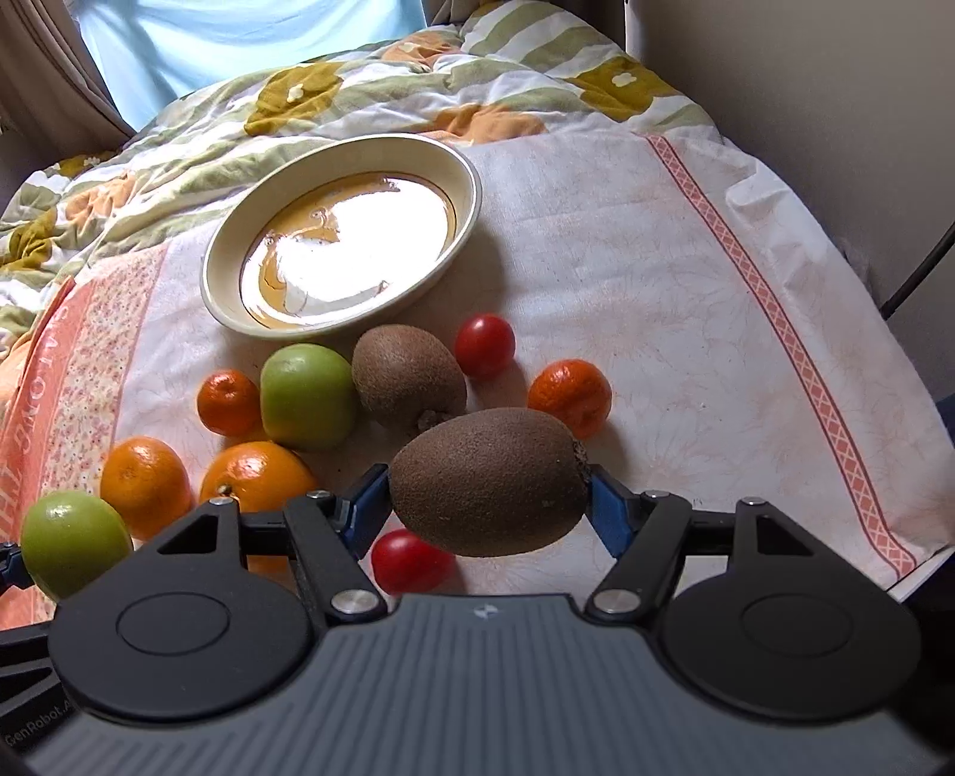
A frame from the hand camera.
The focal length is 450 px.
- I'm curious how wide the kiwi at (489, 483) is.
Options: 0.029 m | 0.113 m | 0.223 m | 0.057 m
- 0.057 m
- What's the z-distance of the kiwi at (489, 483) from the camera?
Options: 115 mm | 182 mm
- 115 mm
